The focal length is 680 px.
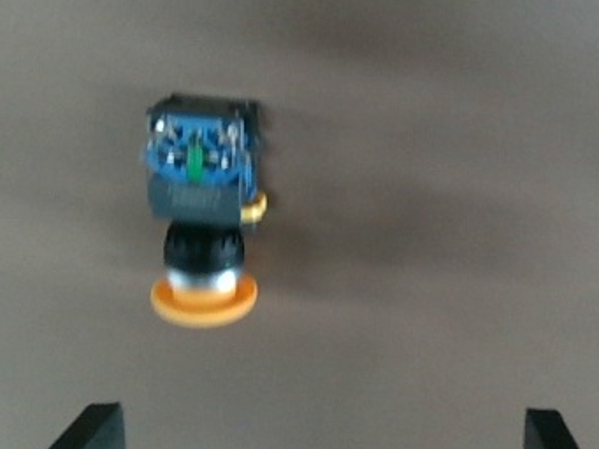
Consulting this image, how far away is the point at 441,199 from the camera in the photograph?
257 millimetres

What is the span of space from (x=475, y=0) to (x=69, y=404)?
0.247 meters

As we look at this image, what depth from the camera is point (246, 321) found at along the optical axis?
293 millimetres

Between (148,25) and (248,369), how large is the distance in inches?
5.89

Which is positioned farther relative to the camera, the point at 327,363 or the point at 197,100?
the point at 327,363

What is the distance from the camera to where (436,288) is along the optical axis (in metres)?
0.274

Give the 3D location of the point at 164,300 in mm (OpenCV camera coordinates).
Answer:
(-49, 28, 260)

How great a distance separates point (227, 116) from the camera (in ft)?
0.757

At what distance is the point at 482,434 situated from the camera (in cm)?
30.3

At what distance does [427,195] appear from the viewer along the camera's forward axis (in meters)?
0.258

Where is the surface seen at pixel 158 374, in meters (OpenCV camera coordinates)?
(-0.061, 0.065, 0.311)

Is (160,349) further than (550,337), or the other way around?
(160,349)

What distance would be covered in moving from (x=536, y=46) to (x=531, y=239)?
0.076m

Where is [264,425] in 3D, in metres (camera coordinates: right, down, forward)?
(-0.015, 0.090, 0.316)

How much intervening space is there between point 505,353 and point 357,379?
0.064m

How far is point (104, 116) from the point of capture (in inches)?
10.28

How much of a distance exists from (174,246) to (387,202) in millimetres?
80

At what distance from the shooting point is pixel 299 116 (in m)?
0.251

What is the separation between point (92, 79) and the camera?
25.5 centimetres

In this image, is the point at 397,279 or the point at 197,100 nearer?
the point at 197,100

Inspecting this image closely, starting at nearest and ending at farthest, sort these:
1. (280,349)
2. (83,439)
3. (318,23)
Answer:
(83,439) < (318,23) < (280,349)

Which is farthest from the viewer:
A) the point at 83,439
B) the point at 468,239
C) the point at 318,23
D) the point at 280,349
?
the point at 280,349

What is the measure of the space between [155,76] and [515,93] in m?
0.131
